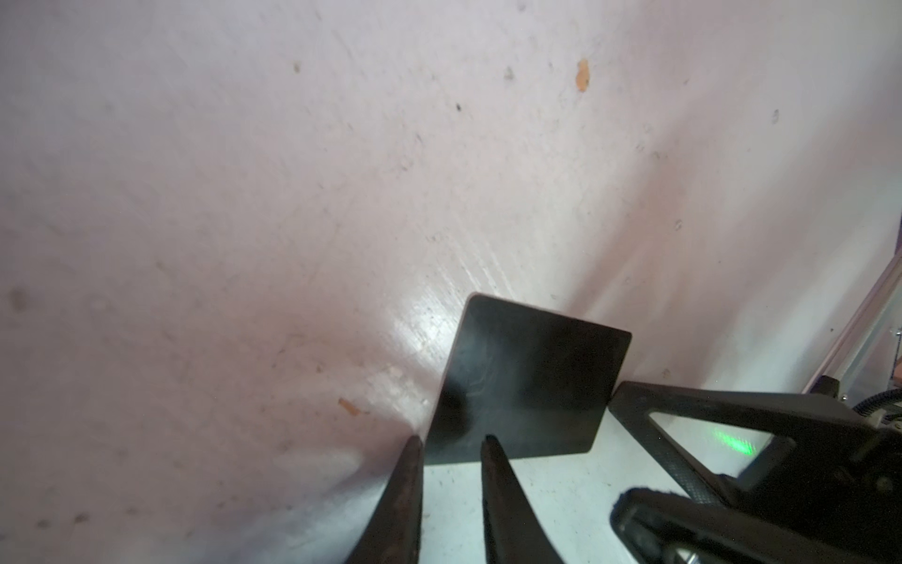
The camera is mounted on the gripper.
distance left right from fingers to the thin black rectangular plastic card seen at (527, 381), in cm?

2.7 centimetres right.

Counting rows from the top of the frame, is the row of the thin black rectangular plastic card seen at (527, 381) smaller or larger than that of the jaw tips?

Smaller.

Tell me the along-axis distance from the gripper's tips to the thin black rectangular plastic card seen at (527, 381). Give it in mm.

22 millimetres.

